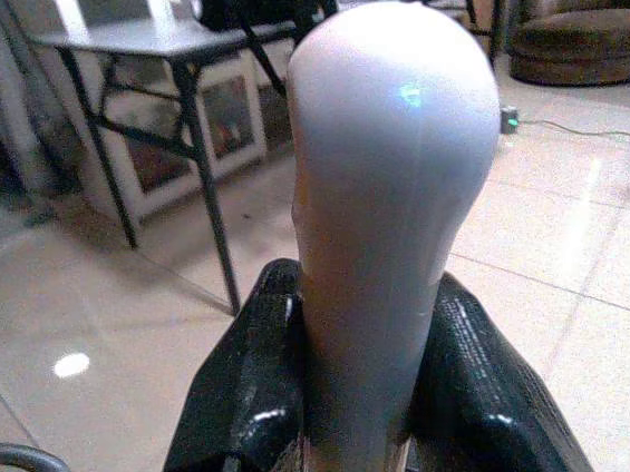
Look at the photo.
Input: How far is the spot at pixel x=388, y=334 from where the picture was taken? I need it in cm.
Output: Roughly 6.0 cm from the viewpoint.
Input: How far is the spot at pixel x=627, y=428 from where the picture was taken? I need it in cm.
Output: Roughly 83.6 cm from the viewpoint.
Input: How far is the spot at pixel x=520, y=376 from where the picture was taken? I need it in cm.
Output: Roughly 6.0 cm from the viewpoint.
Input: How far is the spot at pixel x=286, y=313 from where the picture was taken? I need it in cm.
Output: Roughly 6.5 cm from the viewpoint.
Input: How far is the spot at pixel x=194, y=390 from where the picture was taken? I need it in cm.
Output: Roughly 6.0 cm from the viewpoint.
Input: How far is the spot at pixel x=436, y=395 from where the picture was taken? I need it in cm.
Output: Roughly 6.3 cm from the viewpoint.
